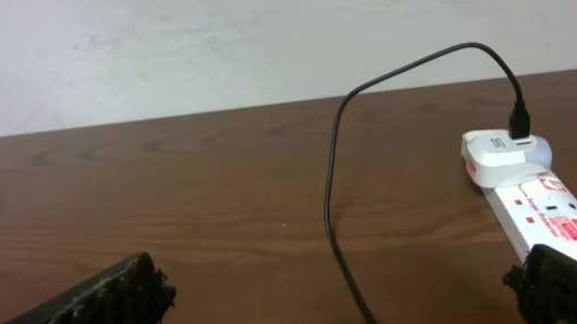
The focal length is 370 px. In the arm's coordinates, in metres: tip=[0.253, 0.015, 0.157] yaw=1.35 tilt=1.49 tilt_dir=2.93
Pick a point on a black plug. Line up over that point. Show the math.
Black plug: at (520, 119)
Going straight down, the gripper lands: below the picture
Offset right in the picture ≈ 0.156 m
Offset up in the picture ≈ 0.239 m
Picture right, in the arm's axes = (cos(yaw), sin(yaw)) = (cos(1.35), sin(1.35)) = (0.219, 0.976)
Picture up, in the arm's axes = (-sin(yaw), cos(yaw)) = (-0.976, 0.219)
Move = offset right · picture right + offset up · picture up = 0.156 · (0.219, 0.976) + 0.239 · (-0.976, 0.219) = (-0.199, 0.205) m
Goal = tip + move = (0.253, 0.015) + (-0.199, 0.205) = (0.054, 0.220) m
Length of the move = √((-0.199)² + 0.205²) = 0.286 m
Lined up to begin with (within 0.02 m)? 0.286 ≥ 0.02, so no
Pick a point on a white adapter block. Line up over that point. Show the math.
White adapter block: at (542, 215)
Going straight down, the gripper lands: below the picture
Offset right in the picture ≈ 0.149 m
Offset up in the picture ≈ 0.170 m
Picture right, in the arm's axes = (cos(yaw), sin(yaw)) = (cos(1.35), sin(1.35)) = (0.219, 0.976)
Picture up, in the arm's axes = (-sin(yaw), cos(yaw)) = (-0.976, 0.219)
Move = offset right · picture right + offset up · picture up = 0.149 · (0.219, 0.976) + 0.170 · (-0.976, 0.219) = (-0.133, 0.183) m
Goal = tip + move = (0.253, 0.015) + (-0.133, 0.183) = (0.120, 0.198) m
Length of the move = √((-0.133)² + 0.183²) = 0.226 m
Lined up to begin with (within 0.02 m)? 0.226 ≥ 0.02, so no
